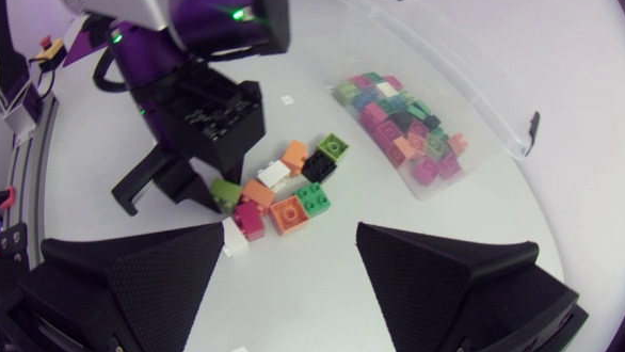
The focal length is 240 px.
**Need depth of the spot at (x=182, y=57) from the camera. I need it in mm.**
~126 millimeters

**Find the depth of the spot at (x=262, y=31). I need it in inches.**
~4.1 inches

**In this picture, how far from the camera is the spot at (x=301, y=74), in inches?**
~15.6 inches

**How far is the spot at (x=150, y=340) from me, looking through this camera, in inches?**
~1.7 inches

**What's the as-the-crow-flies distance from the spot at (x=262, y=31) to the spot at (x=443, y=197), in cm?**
~33.7 centimeters

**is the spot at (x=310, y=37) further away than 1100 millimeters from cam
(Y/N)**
N

